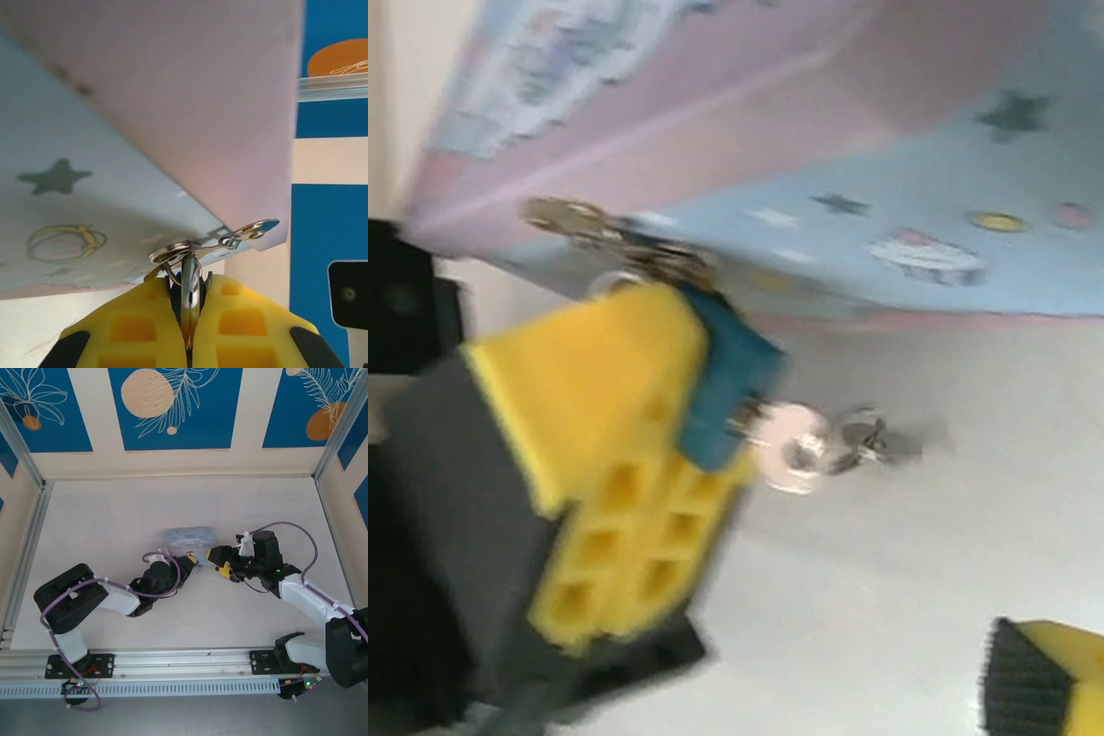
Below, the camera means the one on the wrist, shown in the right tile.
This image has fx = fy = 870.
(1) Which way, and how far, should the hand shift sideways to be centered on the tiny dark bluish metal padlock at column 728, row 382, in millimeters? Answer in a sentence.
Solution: To line the gripper up with the tiny dark bluish metal padlock at column 728, row 382, it needs to move 11 mm right.
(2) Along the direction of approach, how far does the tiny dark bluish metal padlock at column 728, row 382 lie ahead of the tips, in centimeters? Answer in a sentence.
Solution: Counting only the direction the gripper points, the tiny dark bluish metal padlock at column 728, row 382 is ahead of the jaw tips by 5.8 cm.
